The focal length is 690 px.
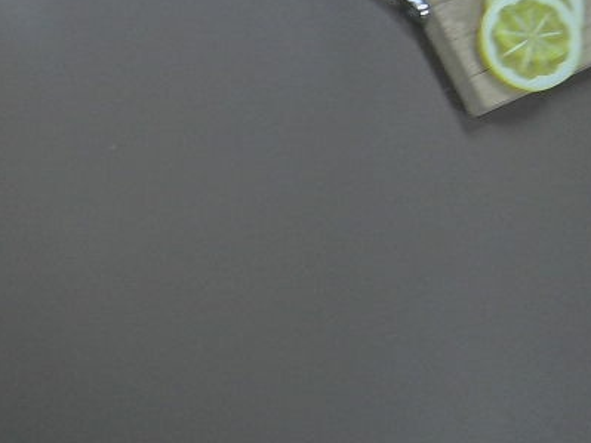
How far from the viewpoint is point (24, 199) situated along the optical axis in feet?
1.099

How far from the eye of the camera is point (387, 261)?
0.378 metres

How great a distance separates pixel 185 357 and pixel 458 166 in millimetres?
185

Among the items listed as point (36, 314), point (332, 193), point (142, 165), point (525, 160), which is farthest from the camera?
point (525, 160)

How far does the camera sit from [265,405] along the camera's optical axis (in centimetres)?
35.3

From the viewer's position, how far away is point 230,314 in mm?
354

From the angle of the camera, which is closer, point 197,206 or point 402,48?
point 197,206

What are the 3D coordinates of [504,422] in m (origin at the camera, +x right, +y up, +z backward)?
(0.111, -0.107, -0.383)

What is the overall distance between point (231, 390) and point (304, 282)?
6.7cm

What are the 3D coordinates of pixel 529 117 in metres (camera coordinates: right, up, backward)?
(0.136, 0.061, -0.414)

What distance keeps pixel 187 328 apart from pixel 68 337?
0.058 m

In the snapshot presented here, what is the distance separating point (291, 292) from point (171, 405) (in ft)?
0.273

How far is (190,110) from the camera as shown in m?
0.362

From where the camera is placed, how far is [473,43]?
38.9 cm

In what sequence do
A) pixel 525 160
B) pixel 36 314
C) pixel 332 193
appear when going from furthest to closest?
1. pixel 525 160
2. pixel 332 193
3. pixel 36 314

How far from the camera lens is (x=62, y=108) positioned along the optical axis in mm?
346

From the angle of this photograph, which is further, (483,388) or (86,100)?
(483,388)

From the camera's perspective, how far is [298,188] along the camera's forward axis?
0.371 m

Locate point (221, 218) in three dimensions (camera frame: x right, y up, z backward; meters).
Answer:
(-0.039, 0.002, -0.359)

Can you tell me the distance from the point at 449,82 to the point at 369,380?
6.82 inches

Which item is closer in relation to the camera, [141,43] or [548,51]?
[141,43]

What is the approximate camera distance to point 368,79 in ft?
1.281

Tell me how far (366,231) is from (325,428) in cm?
10.5
